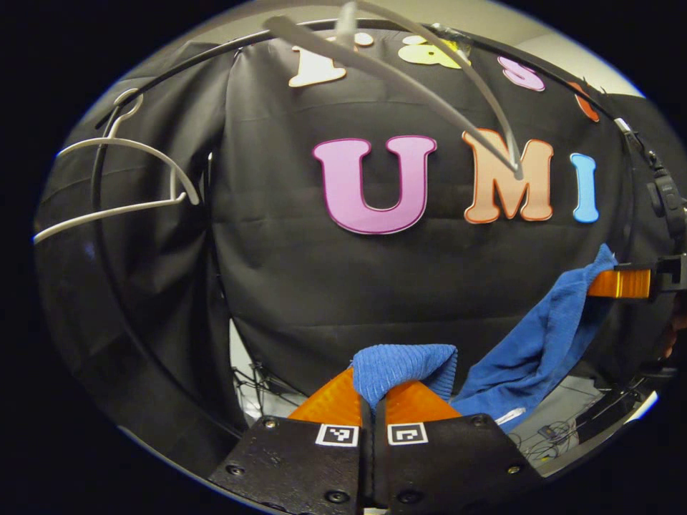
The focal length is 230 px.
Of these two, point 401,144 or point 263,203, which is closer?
point 401,144

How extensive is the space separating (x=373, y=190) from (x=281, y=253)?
0.31 metres

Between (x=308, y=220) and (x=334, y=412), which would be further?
(x=308, y=220)

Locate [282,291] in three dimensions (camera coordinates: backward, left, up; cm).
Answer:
(-63.2, 17.7, -10.9)

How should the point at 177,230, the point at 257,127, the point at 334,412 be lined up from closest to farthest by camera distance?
the point at 334,412, the point at 177,230, the point at 257,127

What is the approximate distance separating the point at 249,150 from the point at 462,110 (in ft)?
2.01

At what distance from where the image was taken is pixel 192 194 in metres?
0.29

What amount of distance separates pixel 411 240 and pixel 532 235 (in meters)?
0.38

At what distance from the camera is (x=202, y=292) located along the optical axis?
0.59m

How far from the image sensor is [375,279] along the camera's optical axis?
0.59 m

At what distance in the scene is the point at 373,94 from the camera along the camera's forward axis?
0.47m

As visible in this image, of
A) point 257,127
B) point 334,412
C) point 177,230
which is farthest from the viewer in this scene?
point 257,127

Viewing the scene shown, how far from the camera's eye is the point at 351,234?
57.8 centimetres

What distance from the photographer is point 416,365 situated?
10.9 centimetres

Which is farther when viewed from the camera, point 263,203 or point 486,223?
point 263,203

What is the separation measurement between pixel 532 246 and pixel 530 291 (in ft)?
0.55

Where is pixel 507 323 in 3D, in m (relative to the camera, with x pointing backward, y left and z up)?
(-0.570, -0.523, -0.244)

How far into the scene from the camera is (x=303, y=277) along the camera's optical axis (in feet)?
2.02

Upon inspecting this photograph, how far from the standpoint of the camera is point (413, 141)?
1.599ft

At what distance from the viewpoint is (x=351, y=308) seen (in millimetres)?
618

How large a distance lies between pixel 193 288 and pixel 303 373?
51.2cm

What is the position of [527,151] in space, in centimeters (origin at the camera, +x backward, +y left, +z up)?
(-41.7, -50.0, 35.0)

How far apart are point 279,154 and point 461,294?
2.217ft
